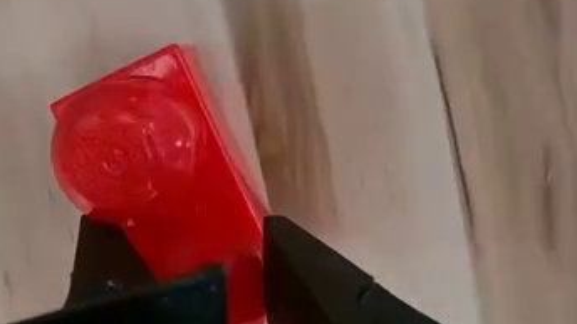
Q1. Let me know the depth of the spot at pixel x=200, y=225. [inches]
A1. 4.0 inches.

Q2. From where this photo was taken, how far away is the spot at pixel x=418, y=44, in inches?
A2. 5.0 inches.

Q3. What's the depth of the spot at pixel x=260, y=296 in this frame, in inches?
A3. 4.1 inches.

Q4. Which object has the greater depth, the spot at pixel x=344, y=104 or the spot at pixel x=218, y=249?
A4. The spot at pixel x=344, y=104.

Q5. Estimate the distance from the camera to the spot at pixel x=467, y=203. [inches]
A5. 5.3 inches.

